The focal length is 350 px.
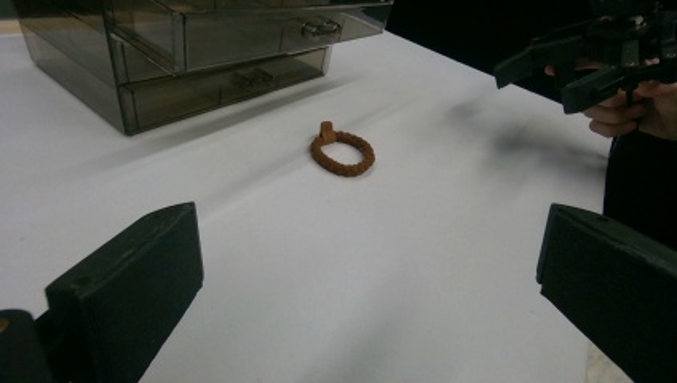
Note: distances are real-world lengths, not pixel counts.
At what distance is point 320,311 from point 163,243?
118 millimetres

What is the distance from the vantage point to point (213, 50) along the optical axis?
18.9cm

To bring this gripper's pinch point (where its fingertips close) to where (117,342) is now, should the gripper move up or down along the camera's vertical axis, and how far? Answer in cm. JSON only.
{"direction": "down", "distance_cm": 1.9}

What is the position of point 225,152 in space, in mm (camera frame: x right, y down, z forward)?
(-83, -29, 256)

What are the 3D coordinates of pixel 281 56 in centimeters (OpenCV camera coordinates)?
(-5.4, -12.9, 33.0)

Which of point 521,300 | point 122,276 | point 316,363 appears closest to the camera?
point 122,276

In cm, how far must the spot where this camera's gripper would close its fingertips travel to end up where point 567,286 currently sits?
5.7

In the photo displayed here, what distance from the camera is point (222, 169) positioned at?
241 millimetres

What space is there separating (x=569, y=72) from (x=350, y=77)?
0.23 m

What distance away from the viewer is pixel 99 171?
21.3 centimetres

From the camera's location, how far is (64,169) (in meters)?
0.21

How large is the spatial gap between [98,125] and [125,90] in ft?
0.15

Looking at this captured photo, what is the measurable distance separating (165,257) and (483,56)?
71.1 cm

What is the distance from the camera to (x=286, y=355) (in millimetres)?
156

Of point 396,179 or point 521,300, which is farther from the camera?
point 396,179

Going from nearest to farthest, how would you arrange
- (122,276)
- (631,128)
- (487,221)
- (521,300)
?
(122,276), (521,300), (487,221), (631,128)

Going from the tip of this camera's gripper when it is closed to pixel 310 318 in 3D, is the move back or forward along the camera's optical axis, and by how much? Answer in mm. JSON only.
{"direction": "forward", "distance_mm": 58}

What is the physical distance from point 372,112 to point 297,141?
0.356ft

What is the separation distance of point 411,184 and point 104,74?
227 mm

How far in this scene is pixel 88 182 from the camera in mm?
205

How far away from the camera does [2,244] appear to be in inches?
6.47

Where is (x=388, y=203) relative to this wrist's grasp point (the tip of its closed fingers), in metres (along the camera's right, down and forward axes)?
(0.027, 0.001, 0.141)

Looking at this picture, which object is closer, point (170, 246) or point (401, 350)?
point (170, 246)

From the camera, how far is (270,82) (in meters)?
0.33

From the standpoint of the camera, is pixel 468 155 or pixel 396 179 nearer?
pixel 396 179

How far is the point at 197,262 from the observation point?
0.280ft

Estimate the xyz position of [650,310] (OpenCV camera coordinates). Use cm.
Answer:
(5.6, 2.1, 6.2)
